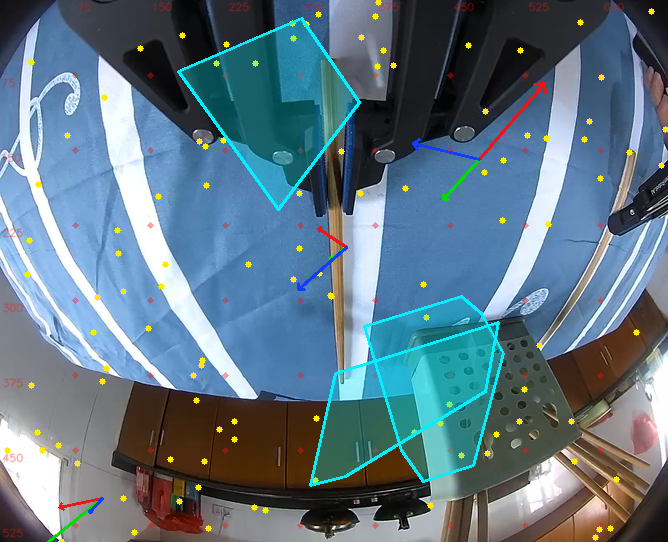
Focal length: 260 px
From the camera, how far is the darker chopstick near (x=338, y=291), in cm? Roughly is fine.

about 17 centimetres

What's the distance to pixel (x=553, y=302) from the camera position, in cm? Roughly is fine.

about 20 centimetres

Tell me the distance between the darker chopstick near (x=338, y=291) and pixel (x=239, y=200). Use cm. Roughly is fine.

about 8 centimetres

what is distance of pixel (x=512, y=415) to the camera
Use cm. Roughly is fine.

about 14 centimetres

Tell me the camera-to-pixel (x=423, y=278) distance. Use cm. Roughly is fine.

about 17 centimetres

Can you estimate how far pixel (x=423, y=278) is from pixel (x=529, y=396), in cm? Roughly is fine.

about 14 centimetres

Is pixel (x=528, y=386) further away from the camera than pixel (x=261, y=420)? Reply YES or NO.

NO

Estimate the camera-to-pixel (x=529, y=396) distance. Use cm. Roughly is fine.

about 15 centimetres

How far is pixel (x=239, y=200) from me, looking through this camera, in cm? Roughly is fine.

about 13 centimetres

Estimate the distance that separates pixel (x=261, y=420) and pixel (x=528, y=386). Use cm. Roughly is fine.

about 134 centimetres

